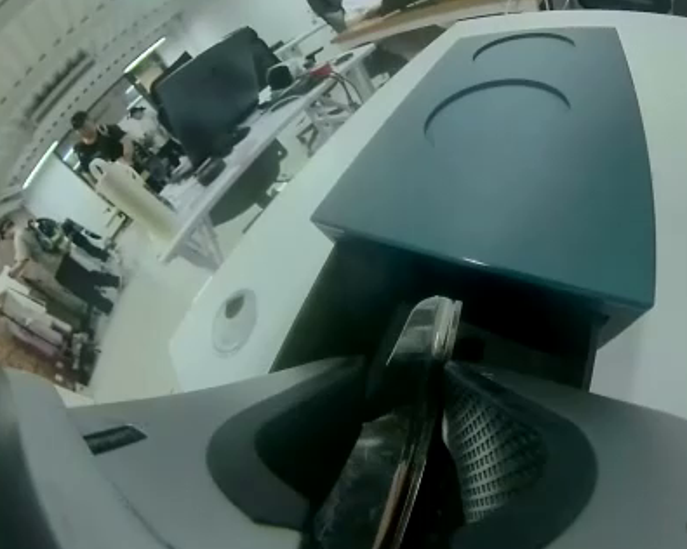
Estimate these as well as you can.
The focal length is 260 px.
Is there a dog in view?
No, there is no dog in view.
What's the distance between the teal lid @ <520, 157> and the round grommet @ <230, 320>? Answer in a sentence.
As the crow flies, the teal lid @ <520, 157> to the round grommet @ <230, 320> is 28.9 cm.
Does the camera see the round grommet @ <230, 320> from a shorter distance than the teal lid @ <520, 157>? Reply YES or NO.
NO
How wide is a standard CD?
A standard CD is 12 centimetres across.
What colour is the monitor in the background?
The monitor is black.
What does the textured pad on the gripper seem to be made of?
It seems to be made of rubber.
